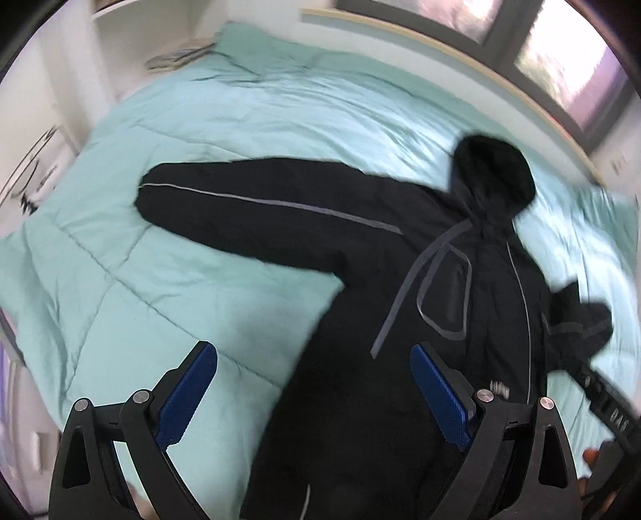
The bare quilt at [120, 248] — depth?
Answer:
Depth: 33 cm.
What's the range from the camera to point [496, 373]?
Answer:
Looks like 34 cm.
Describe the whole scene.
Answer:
A black hooded jacket with grey trim is spread out on a light teal comforter, one sleeve stretched to the left. Two dark gripper jaws with blue pads reach in from the bottom, and part of a hand shows at the lower right. There is a dark-framed window at the top right and white shelving at the top left.
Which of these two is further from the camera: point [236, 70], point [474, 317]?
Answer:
Looks like point [236, 70].
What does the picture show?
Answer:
A black hooded jacket lies on a light teal comforter, with blue-padded gripper jaws in front of it.
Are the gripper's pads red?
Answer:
No, they're blue.
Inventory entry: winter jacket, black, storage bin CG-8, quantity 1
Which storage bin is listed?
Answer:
The listed storage bin is CG-8.
